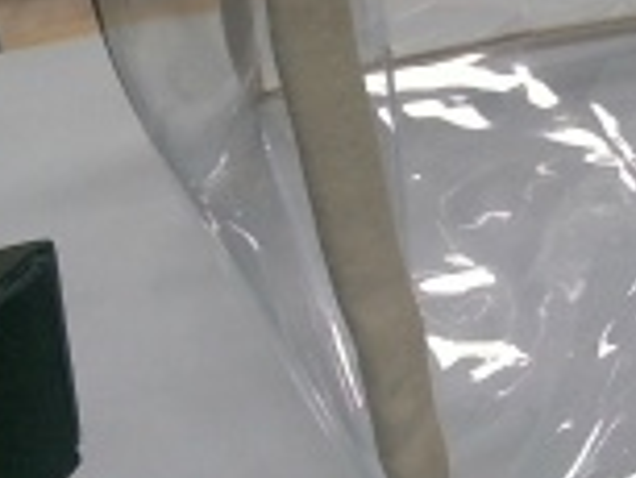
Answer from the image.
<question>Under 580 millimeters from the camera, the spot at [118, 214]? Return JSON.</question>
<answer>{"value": true}</answer>
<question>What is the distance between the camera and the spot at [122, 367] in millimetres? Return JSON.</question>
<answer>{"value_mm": 221}</answer>
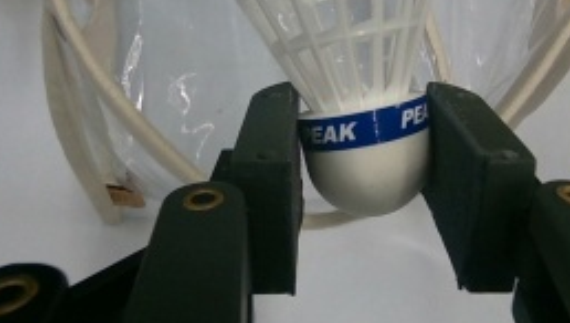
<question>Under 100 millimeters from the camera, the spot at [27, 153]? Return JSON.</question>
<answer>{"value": false}</answer>
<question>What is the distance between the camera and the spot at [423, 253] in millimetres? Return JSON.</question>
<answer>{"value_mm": 313}</answer>
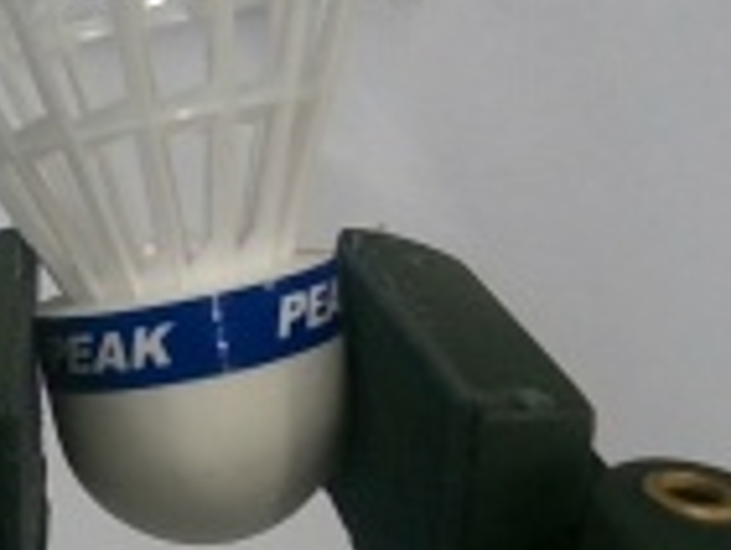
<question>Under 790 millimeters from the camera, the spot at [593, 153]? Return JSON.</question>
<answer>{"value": true}</answer>
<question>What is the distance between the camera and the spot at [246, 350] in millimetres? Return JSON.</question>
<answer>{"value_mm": 92}</answer>
